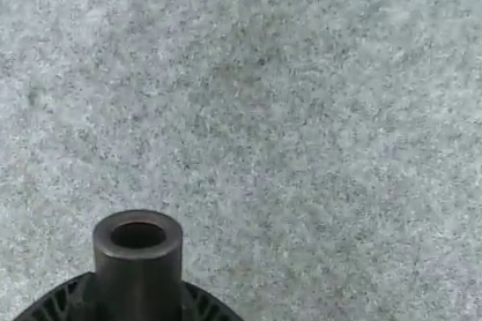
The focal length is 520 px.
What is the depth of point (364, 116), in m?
0.23
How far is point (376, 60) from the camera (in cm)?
22.8
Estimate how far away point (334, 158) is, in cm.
22.9
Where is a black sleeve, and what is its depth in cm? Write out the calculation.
Pixel: (136, 278)
Edges: (98, 296), (180, 294)
Apparent span = √((180 − 98)² + (296 − 294)²) = 82 px
True span ≈ 1.9 cm
Depth = focal length × true span / apparent span = 520 × 1.9 / 82 = 12.0 cm
